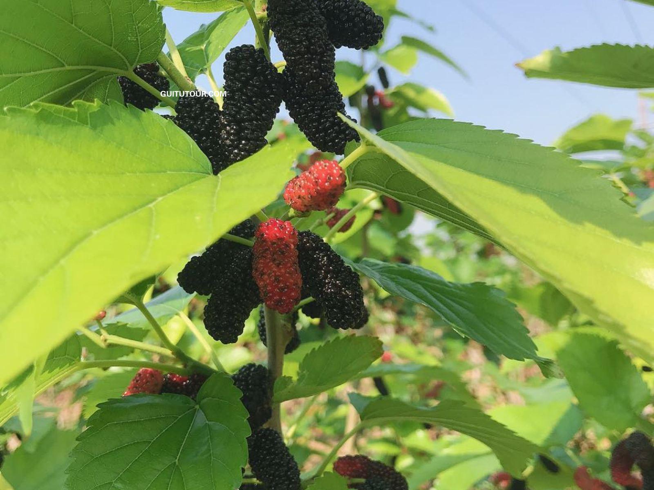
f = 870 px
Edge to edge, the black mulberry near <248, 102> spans 16 mm.
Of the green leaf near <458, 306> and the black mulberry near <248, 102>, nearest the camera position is the black mulberry.
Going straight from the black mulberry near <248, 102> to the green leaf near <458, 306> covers 100 mm.
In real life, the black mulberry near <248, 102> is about 33 mm long.
